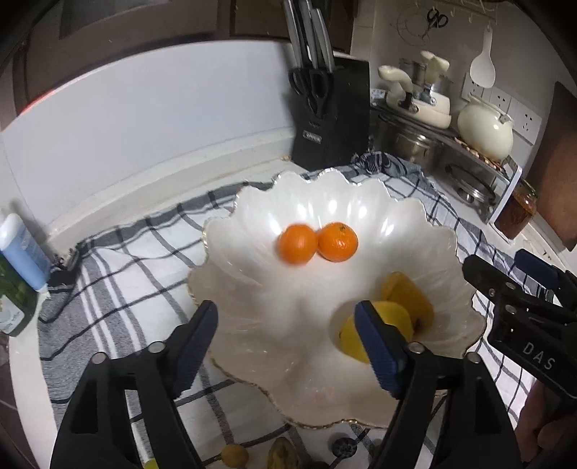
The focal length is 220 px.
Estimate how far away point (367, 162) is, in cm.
41.2
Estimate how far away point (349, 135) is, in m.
0.37
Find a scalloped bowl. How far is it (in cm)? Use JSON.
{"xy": [415, 217], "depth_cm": 25.2}
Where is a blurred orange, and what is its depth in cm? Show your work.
Pixel: (298, 244)
Edge pixels: (275, 244), (317, 244)
Size in the image = 317 − 275 = 42 px
Real size ≈ 4.5 cm
Distance = focal length × real size / size in the image = 220 × 4.5 / 42 = 23.6 cm
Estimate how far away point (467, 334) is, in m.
0.14
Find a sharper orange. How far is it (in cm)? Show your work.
Pixel: (338, 242)
Edge pixels: (317, 243), (358, 241)
Size in the image = √((358 − 317)² + (243 − 241)²) = 41 px
Real size ≈ 4.7 cm
Distance = focal length × real size / size in the image = 220 × 4.7 / 41 = 25.2 cm
